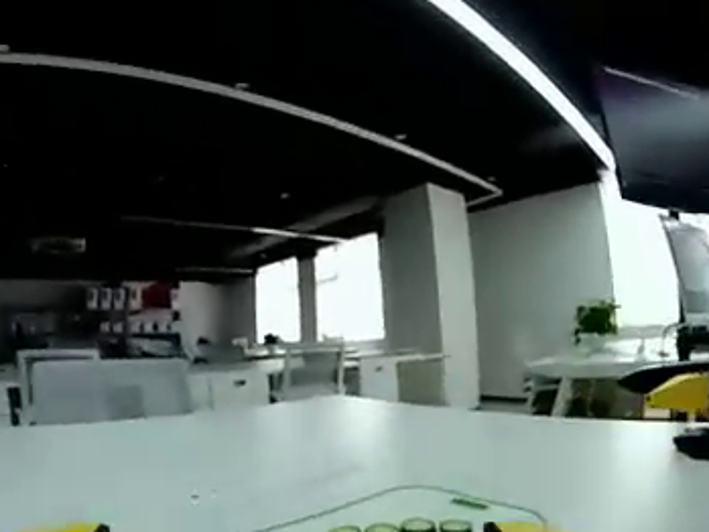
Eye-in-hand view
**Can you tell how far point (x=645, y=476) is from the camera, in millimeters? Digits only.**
397

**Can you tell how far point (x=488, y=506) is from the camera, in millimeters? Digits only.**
386

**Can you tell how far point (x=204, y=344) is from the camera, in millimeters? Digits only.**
5412

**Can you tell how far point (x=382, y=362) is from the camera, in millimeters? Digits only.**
3390

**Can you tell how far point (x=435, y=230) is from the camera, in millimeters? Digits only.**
4736

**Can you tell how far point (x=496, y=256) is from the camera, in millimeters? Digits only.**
5491

